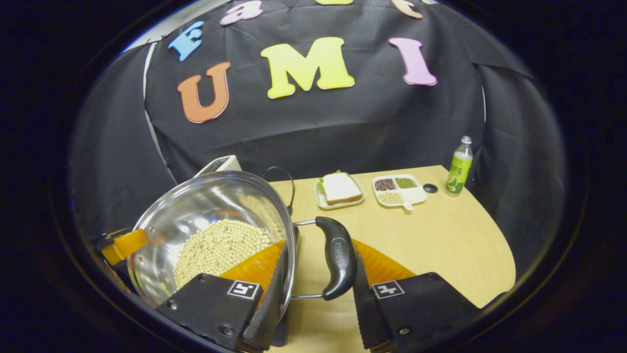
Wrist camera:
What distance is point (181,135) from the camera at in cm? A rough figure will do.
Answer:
Roughly 60 cm.
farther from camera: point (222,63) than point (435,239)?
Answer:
Yep.
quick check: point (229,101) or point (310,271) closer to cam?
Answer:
Point (310,271).
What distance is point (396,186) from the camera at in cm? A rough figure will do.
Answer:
Roughly 50 cm.
